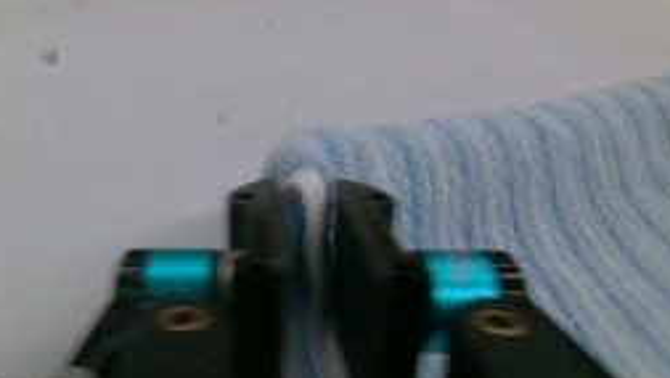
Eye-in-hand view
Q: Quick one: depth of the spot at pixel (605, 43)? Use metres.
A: The photo places the spot at pixel (605, 43) at a depth of 0.297 m.
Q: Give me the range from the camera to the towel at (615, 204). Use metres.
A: The distance from the camera to the towel at (615, 204) comes out to 0.202 m.
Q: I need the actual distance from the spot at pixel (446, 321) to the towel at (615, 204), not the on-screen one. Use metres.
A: The distance separating the spot at pixel (446, 321) and the towel at (615, 204) is roughly 0.145 m.
